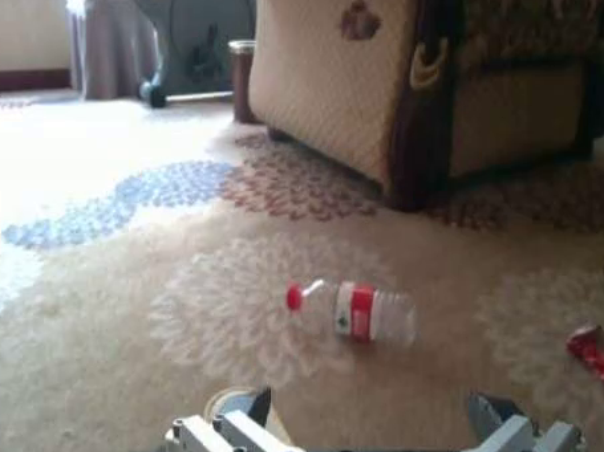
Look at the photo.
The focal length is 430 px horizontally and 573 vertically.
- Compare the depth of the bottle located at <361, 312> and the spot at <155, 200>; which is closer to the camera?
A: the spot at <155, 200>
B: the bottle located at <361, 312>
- B
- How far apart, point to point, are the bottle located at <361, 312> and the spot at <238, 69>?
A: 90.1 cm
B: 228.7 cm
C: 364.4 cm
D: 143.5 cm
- D
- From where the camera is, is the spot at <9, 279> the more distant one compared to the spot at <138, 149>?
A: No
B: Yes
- A
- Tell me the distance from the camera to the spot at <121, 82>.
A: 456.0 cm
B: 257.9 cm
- B
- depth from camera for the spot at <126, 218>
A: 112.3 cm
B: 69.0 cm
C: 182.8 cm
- A
